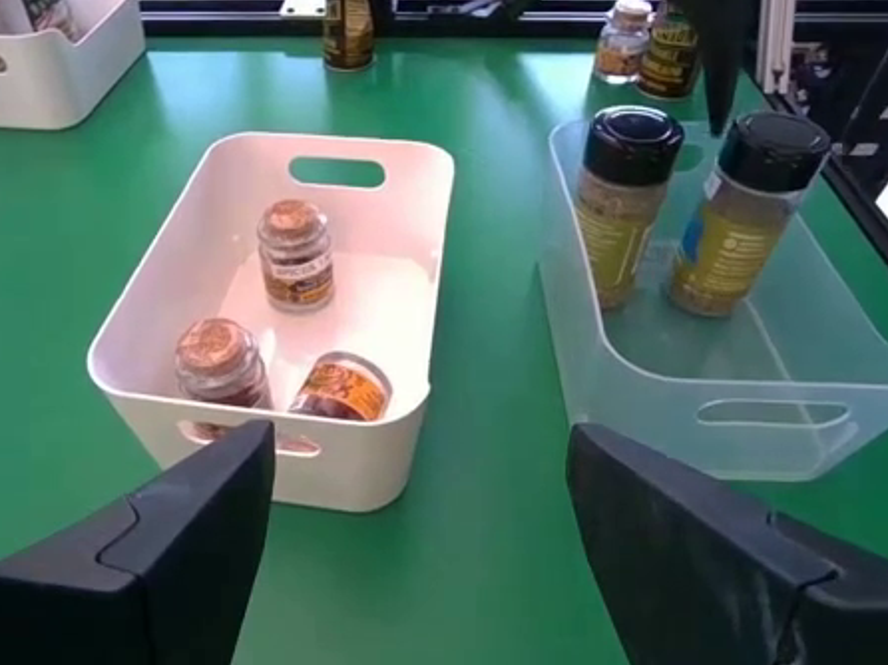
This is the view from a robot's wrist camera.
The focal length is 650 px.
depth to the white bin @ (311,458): 25.9 centimetres
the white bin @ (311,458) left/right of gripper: left
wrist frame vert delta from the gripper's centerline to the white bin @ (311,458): 7.6 centimetres down
